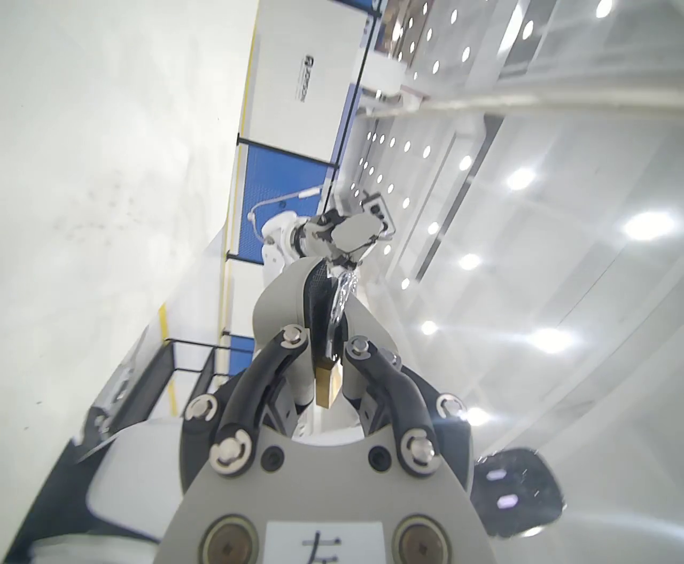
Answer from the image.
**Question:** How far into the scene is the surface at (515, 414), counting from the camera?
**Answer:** About 5.037 m.

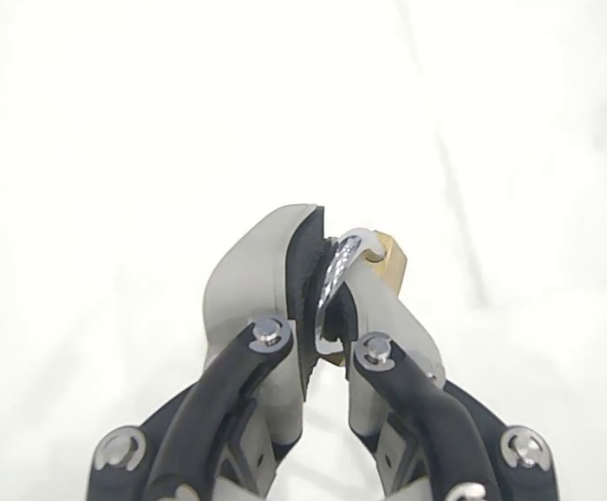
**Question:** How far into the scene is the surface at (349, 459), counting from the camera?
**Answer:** About 0.190 m.

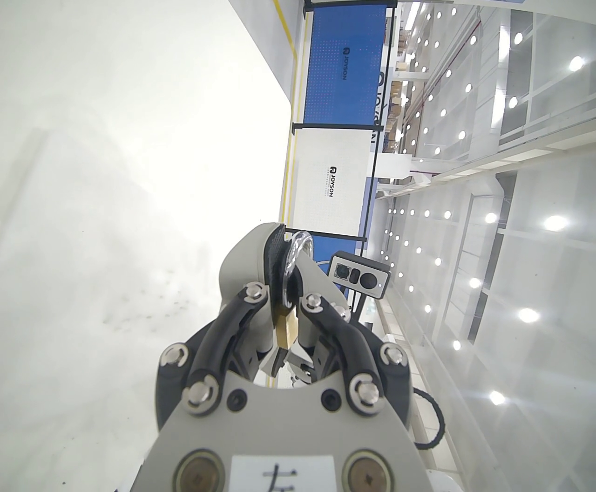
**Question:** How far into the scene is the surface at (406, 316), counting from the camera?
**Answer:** About 6.152 m.

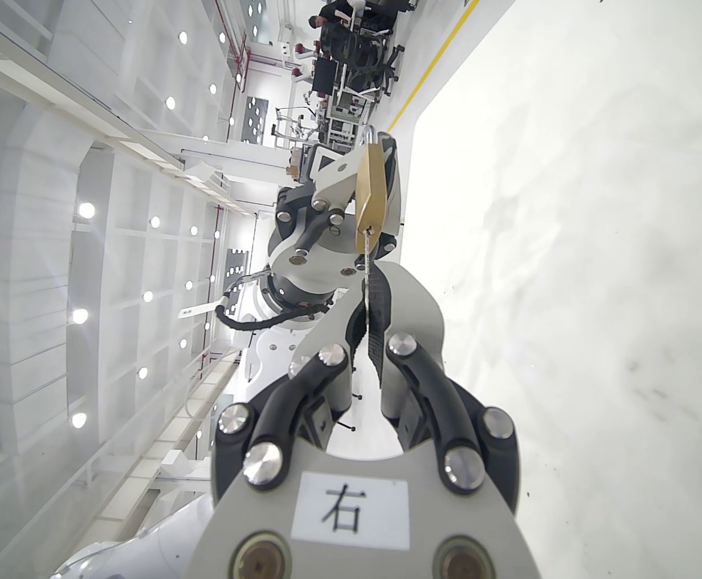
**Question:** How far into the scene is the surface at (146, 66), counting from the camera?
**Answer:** About 3.499 m.

